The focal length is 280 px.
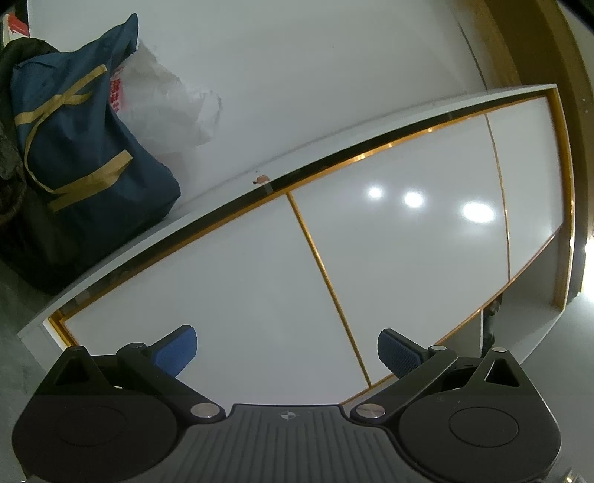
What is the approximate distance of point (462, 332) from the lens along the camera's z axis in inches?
41.11

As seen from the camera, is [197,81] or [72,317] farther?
[197,81]

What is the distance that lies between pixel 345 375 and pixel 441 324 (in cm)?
31.0

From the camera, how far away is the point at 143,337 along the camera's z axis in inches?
19.78

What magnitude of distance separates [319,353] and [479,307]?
0.538 m

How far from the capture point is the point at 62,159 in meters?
0.399

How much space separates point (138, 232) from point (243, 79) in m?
0.617

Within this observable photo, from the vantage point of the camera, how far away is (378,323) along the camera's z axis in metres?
0.620

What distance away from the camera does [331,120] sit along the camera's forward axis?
0.912m

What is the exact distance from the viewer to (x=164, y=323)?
0.504 m

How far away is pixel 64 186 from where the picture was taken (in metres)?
0.425

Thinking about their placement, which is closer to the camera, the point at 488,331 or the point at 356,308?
the point at 356,308

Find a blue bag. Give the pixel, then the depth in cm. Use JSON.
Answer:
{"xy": [85, 149], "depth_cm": 41.2}

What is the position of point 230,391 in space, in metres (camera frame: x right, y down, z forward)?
(-0.129, 0.286, 0.589)

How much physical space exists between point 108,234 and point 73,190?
153mm

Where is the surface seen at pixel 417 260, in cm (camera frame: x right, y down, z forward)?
(30.1, -1.3, 59.2)

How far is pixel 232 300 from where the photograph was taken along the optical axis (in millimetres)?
521

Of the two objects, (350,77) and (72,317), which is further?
(350,77)

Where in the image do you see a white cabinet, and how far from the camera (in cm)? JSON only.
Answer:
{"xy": [371, 260], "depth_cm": 56.2}
